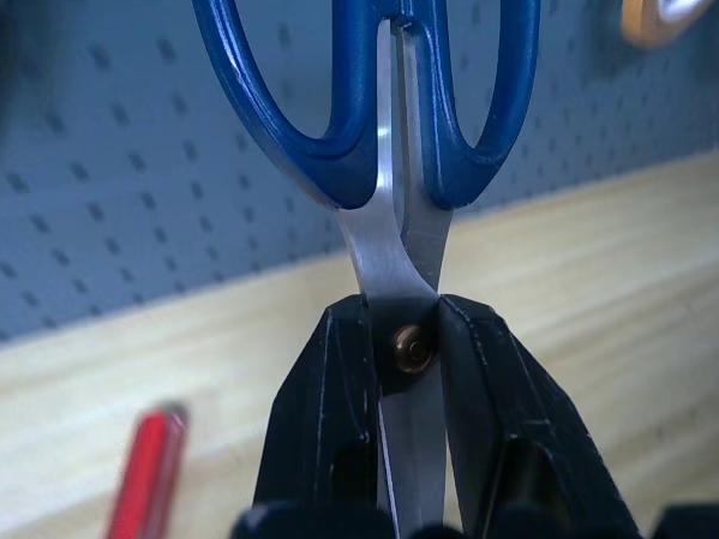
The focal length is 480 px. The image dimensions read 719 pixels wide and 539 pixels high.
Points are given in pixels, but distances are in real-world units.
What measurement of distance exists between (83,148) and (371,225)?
0.197 m

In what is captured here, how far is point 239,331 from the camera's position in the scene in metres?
0.292

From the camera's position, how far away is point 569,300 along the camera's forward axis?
325 millimetres

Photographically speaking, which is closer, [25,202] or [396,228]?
[396,228]

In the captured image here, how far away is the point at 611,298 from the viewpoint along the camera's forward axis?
1.077 feet

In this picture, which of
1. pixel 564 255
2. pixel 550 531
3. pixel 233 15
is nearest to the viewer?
pixel 550 531

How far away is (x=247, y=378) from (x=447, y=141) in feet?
0.714

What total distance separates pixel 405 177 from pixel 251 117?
0.034m

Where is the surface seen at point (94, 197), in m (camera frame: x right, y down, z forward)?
(-0.142, -0.039, 0.254)

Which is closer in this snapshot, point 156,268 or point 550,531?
point 550,531

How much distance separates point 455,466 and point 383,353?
1.02 inches

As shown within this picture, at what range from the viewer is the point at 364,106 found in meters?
0.092

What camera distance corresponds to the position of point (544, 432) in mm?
65

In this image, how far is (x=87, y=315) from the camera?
12.16 inches

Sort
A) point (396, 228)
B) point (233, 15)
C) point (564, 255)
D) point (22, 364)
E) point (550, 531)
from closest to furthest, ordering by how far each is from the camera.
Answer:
point (550, 531), point (233, 15), point (396, 228), point (22, 364), point (564, 255)

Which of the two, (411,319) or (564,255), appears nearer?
(411,319)

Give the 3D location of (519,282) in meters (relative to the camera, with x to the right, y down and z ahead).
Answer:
(0.112, 0.009, 0.331)

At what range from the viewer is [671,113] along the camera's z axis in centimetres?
37.6

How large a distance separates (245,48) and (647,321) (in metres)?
0.331

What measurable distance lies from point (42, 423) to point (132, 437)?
58 millimetres

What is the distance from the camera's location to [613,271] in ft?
1.123

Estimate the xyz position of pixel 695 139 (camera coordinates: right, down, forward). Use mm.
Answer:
(300, -116, 417)

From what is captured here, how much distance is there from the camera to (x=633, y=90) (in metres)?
0.336
